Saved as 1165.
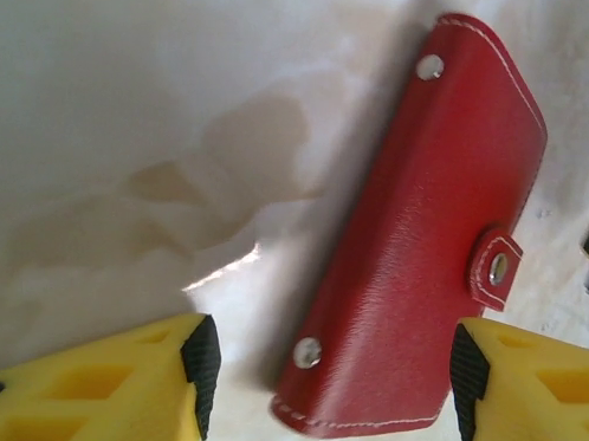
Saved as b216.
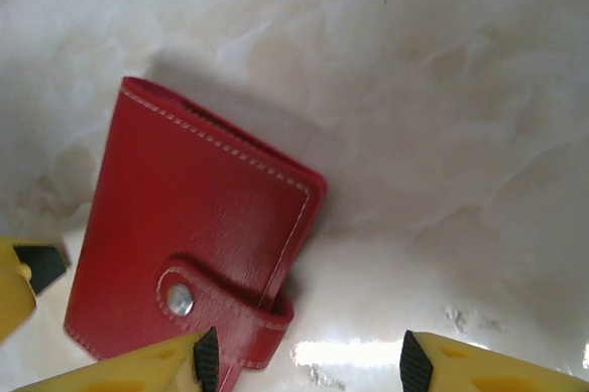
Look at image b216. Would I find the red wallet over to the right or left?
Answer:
left
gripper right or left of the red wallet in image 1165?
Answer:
left
